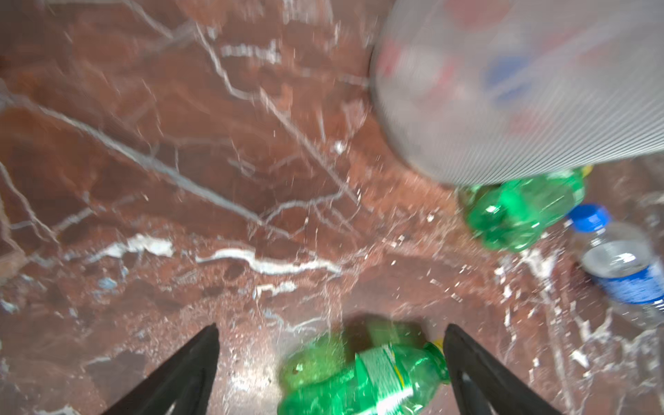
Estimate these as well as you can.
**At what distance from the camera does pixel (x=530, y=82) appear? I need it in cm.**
13.1 centimeters

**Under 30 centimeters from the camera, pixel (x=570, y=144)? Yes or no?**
yes

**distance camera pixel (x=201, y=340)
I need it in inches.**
3.3 inches

